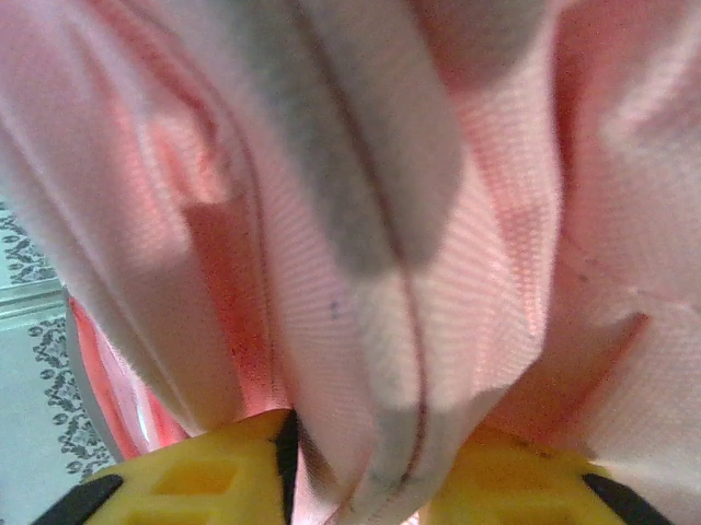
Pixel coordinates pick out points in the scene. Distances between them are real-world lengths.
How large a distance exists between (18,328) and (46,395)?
0.094m

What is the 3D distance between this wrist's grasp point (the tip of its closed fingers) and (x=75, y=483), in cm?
55.6

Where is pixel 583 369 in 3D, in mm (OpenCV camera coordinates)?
(43, 19, 79)

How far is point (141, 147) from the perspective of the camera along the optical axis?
67 millimetres

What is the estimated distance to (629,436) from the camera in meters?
0.077

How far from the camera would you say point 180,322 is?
0.252 ft

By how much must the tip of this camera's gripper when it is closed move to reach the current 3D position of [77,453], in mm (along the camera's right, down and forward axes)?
(-327, 187, 414)

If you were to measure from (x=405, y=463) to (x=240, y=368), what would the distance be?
4.0 centimetres

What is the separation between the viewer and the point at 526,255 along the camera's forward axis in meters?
0.066

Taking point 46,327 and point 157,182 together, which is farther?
point 46,327

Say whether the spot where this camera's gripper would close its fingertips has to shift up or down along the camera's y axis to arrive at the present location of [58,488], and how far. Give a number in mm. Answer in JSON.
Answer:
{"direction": "down", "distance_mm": 216}

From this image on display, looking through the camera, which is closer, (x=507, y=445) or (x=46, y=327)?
(x=507, y=445)

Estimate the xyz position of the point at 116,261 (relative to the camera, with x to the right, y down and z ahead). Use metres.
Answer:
(-0.037, -0.001, 0.068)

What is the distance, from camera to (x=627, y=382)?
0.246ft

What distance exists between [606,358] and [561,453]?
19mm

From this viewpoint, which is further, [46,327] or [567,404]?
[46,327]

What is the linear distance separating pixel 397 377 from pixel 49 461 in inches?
23.56

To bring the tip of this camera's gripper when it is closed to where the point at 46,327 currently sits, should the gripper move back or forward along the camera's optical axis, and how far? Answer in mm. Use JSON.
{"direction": "forward", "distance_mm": 461}

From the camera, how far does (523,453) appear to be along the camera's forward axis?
0.229 feet

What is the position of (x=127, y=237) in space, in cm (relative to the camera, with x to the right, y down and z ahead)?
(-3.6, -0.5, 6.8)

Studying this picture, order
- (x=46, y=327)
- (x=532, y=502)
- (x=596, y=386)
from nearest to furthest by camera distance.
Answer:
(x=532, y=502)
(x=596, y=386)
(x=46, y=327)

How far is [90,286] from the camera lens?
7.1cm

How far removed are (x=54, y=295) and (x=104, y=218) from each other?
60.3 cm

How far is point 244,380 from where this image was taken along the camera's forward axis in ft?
0.291

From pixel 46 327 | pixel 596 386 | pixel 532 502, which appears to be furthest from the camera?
pixel 46 327

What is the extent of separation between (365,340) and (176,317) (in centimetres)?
3.8

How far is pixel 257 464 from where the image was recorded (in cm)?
6.8
